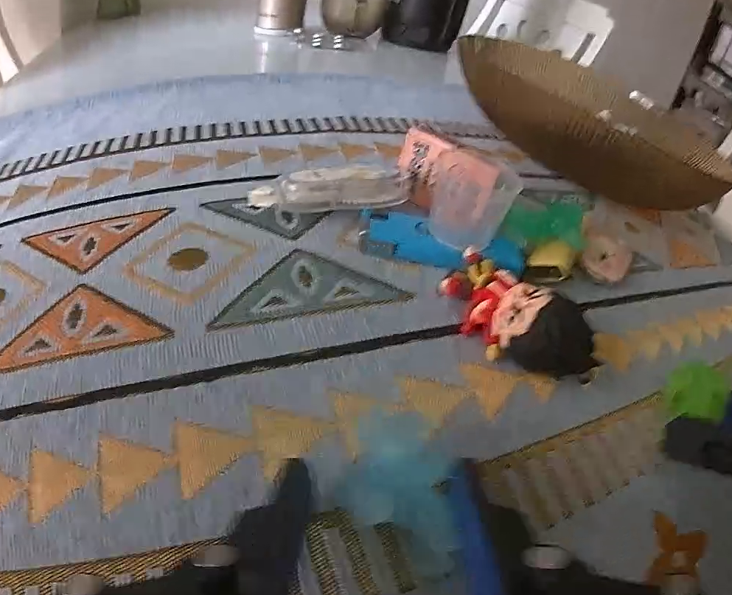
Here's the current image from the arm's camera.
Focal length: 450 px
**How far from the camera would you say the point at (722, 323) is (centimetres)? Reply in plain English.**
It's roughly 23.4 centimetres from the lens.

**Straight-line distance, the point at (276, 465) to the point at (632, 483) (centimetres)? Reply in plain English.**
That's roughly 13.1 centimetres.

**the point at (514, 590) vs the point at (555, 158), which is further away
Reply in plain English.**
The point at (555, 158) sits farther back.

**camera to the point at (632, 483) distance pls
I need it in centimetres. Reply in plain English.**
Roughly 14.0 centimetres from the viewpoint.

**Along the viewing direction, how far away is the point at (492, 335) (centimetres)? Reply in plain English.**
17.3 centimetres.

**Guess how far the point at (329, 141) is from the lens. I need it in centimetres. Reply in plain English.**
Around 29.1 centimetres.

